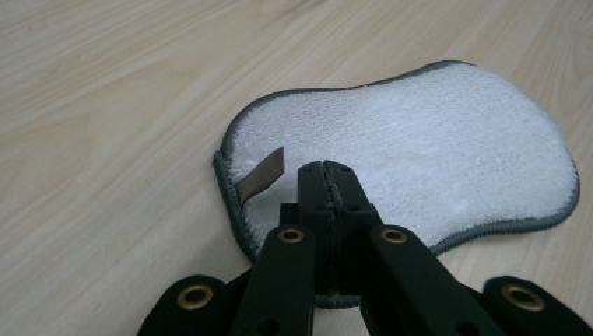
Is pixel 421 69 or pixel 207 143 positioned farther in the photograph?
pixel 421 69

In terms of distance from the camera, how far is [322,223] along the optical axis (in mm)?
79

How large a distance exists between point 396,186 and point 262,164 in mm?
57

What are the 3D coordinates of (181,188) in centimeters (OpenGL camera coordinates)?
(-4.9, -0.9, -13.0)

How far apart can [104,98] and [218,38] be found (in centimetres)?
6.8

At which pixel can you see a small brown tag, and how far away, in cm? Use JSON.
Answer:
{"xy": [262, 177], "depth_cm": 11.2}

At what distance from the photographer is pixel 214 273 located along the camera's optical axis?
116 mm

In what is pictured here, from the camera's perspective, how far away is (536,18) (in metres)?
0.226

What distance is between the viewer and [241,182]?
0.118 meters

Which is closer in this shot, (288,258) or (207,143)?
(288,258)

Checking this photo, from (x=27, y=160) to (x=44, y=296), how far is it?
0.057 meters

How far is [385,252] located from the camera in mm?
65

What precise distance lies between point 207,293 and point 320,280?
0.034 m

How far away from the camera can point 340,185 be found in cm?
9.0

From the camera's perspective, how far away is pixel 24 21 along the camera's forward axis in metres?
0.158

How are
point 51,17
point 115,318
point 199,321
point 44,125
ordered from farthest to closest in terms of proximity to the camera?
point 51,17 → point 44,125 → point 115,318 → point 199,321

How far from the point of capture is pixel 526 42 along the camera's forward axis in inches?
8.30

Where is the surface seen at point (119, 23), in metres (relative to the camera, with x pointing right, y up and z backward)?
(-0.098, 0.080, -0.167)
